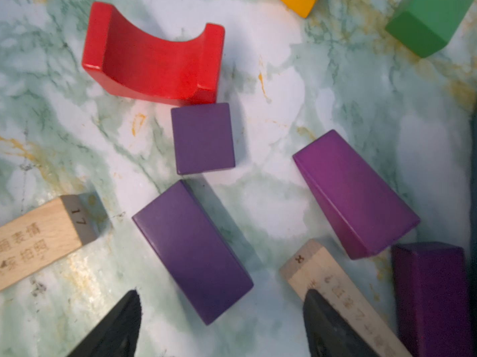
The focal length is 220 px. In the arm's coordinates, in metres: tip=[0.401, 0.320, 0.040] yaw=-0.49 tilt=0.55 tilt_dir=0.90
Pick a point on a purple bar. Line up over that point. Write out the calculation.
Purple bar: at (192, 251)
Where the gripper would land: (214, 288)
Offset right in the picture ≈ -0.011 m
Offset up in the picture ≈ 0.017 m
Picture right, in the arm's axes = (cos(yaw), sin(yaw)) = (cos(-0.49), sin(-0.49)) = (0.882, -0.471)
Picture up, in the arm's axes = (-sin(yaw), cos(yaw)) = (0.471, 0.882)
Move = offset right × picture right + offset up × picture up = -0.011 × (0.882, -0.471) + 0.017 × (0.471, 0.882) = (-0.002, 0.020) m
Goal = tip + move = (0.401, 0.320) + (-0.002, 0.020) = (0.399, 0.340) m
Distance to move = √((-0.002)² + 0.020²) = 0.02010 m
Already lined up (within 0.02 m)? 0.02010 ≥ 0.02, so no
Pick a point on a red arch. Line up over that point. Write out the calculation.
Red arch: at (149, 59)
Where the gripper would land: (214, 288)
Offset right in the picture ≈ -0.034 m
Offset up in the picture ≈ 0.106 m
Picture right, in the arm's axes = (cos(yaw), sin(yaw)) = (cos(-0.49), sin(-0.49)) = (0.882, -0.471)
Picture up, in the arm's axes = (-sin(yaw), cos(yaw)) = (0.471, 0.882)
Move = offset right × picture right + offset up × picture up = -0.034 × (0.882, -0.471) + 0.106 × (0.471, 0.882) = (0.020, 0.110) m
Goal = tip + move = (0.401, 0.320) + (0.020, 0.110) = (0.421, 0.430) m
Distance to move = √(0.020² + 0.110²) = 0.112 m
Already lined up (within 0.02 m)? 0.112 ≥ 0.02, so no
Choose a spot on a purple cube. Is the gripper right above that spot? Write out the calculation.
Purple cube: at (202, 138)
Where the gripper would land: (214, 288)
Offset right in the picture ≈ -0.006 m
Offset up in the picture ≈ 0.069 m
Picture right, in the arm's axes = (cos(yaw), sin(yaw)) = (cos(-0.49), sin(-0.49)) = (0.882, -0.471)
Picture up, in the arm's axes = (-sin(yaw), cos(yaw)) = (0.471, 0.882)
Move = offset right × picture right + offset up × picture up = -0.006 × (0.882, -0.471) + 0.069 × (0.471, 0.882) = (0.027, 0.064) m
Goal = tip + move = (0.401, 0.320) + (0.027, 0.064) = (0.428, 0.384) m
Distance to move = √(0.027² + 0.064²) = 0.069 m
Lined up (within 0.02 m)? 0.069 ≥ 0.02, so no
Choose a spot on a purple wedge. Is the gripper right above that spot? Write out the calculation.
Purple wedge: at (354, 193)
Where the gripper would land: (214, 288)
Offset right in the picture ≈ 0.072 m
Offset up in the picture ≈ 0.044 m
Picture right, in the arm's axes = (cos(yaw), sin(yaw)) = (cos(-0.49), sin(-0.49)) = (0.882, -0.471)
Picture up, in the arm's axes = (-sin(yaw), cos(yaw)) = (0.471, 0.882)
Move = offset right × picture right + offset up × picture up = 0.072 × (0.882, -0.471) + 0.044 × (0.471, 0.882) = (0.084, 0.005) m
Goal = tip + move = (0.401, 0.320) + (0.084, 0.005) = (0.485, 0.325) m
Distance to move = √(0.084² + 0.005²) = 0.084 m
Lined up (within 0.02 m)? 0.084 ≥ 0.02, so no
